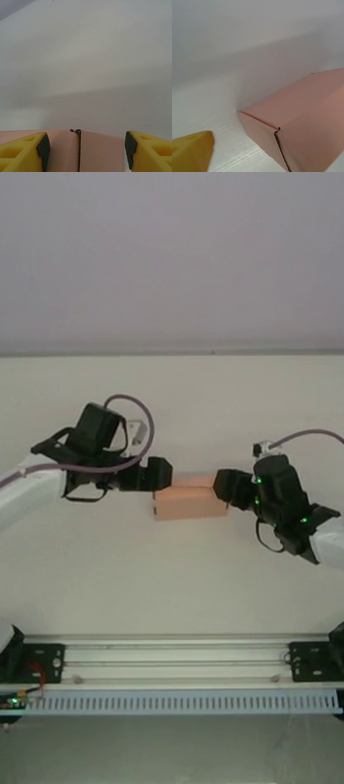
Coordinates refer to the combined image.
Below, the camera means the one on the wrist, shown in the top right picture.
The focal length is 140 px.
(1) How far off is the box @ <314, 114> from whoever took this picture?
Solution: 109 mm
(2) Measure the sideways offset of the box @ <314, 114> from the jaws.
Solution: right 29 mm
